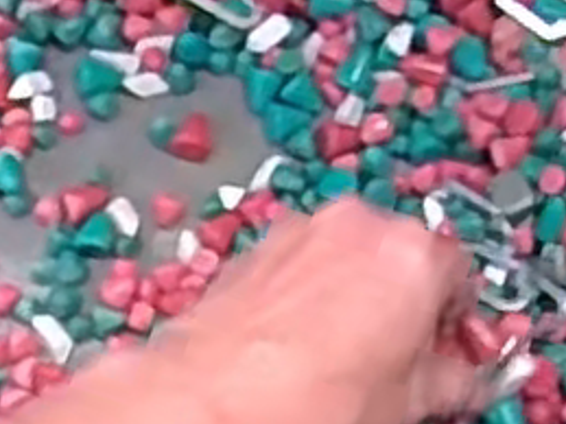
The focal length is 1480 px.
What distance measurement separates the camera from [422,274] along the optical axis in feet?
1.35

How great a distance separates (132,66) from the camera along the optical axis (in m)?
0.54

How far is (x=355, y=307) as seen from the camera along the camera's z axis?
1.317ft

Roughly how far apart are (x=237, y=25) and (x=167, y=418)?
199 mm

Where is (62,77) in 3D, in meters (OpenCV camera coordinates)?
(-0.079, -0.048, 0.541)

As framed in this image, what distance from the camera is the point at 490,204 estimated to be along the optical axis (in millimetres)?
501

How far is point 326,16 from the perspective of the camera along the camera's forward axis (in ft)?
1.73

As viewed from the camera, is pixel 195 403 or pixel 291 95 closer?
pixel 195 403

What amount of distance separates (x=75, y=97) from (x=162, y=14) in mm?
43

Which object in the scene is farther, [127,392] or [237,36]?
[237,36]

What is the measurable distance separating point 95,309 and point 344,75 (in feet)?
0.40

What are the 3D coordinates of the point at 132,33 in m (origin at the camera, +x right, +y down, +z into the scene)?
(-0.054, -0.064, 0.539)

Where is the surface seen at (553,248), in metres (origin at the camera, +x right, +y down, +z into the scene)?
(0.092, 0.012, 0.495)

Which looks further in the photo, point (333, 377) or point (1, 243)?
point (1, 243)

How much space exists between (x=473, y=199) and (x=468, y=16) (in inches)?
2.79

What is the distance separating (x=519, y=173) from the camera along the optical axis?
499 mm

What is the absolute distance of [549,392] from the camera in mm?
482

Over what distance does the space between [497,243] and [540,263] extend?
17 millimetres

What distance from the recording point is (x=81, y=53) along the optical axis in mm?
539

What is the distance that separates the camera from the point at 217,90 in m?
0.54

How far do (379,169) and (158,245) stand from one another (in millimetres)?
82
